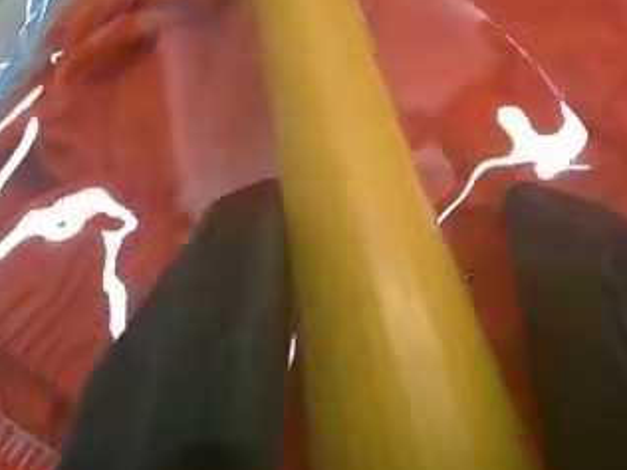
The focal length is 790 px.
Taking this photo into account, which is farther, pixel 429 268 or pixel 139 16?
pixel 139 16

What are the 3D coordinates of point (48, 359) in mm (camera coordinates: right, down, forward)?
(-32, 15, 100)

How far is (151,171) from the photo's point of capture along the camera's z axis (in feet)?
0.361

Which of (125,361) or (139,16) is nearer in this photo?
(125,361)

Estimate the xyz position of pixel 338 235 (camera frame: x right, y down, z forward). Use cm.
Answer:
(0.3, 0.0, 8.5)

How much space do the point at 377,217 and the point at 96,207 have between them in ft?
0.142

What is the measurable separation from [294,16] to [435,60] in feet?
0.082

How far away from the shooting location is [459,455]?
74 millimetres

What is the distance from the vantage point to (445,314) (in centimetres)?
8.1

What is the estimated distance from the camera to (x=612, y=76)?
0.361 feet

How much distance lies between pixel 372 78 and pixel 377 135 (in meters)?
0.011

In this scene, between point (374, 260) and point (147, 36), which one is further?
point (147, 36)

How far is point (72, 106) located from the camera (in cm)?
11.5

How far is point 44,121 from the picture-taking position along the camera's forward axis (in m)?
0.114

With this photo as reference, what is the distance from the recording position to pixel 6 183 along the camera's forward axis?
0.366ft

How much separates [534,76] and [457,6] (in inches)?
0.68

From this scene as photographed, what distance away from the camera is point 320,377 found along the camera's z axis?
3.24 inches

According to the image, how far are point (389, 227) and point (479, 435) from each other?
0.023 m

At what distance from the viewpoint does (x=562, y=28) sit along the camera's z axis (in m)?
0.114

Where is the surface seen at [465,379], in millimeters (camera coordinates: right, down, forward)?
(15, 14, 77)
